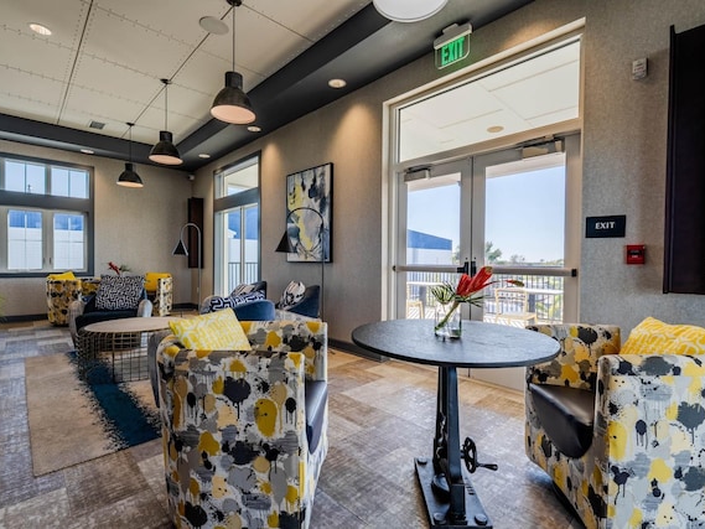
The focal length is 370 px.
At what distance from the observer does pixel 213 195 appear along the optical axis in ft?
25.7

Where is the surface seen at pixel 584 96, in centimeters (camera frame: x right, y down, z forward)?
(174, -126, 272)

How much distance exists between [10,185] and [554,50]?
8.62m

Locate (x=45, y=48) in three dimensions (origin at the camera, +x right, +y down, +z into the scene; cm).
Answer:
(-342, -240, 411)

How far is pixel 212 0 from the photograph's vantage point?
3.28 m

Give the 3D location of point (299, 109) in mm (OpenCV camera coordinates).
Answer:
(-723, -2112, 4998)

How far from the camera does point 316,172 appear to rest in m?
5.02

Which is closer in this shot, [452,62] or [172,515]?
[172,515]

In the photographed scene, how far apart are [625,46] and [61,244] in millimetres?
8963

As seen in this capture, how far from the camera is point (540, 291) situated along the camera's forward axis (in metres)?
3.17

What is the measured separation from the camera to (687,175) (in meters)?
2.20

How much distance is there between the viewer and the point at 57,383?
3.43 metres

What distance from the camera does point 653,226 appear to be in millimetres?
2389

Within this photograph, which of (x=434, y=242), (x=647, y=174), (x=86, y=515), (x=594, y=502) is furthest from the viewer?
(x=434, y=242)

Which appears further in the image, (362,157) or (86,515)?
(362,157)

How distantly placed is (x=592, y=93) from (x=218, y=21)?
133 inches

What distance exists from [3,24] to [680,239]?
6.11 m

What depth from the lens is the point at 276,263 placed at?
5.89m

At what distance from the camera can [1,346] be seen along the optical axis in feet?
15.7

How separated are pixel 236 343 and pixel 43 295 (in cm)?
726

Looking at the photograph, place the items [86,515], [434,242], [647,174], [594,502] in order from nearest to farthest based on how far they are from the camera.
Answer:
[594,502], [86,515], [647,174], [434,242]

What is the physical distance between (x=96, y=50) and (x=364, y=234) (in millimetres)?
3637

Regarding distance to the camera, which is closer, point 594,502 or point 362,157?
point 594,502
